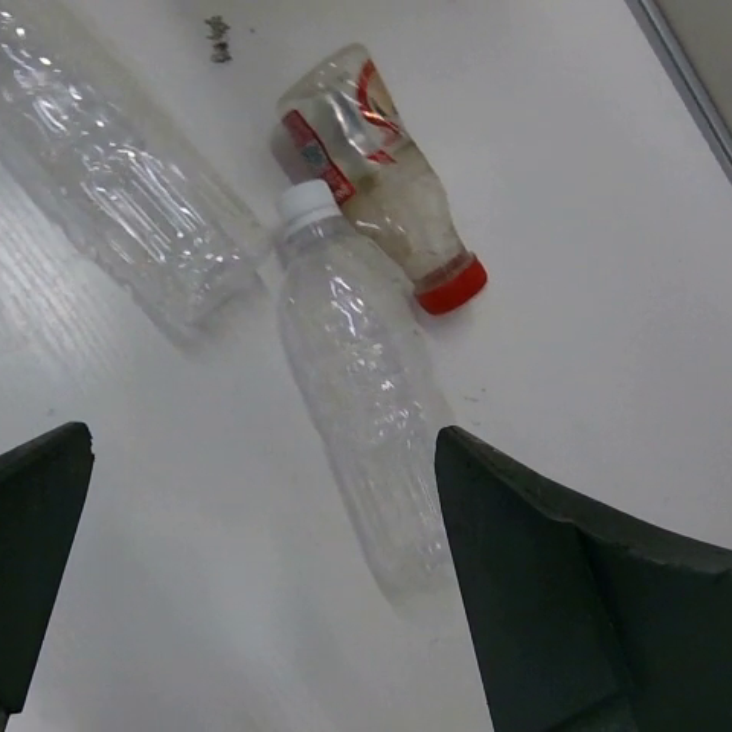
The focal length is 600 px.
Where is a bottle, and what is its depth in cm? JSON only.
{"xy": [339, 113], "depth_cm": 30.1}
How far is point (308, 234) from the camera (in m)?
0.30
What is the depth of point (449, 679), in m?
0.34
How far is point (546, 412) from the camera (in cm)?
38.0
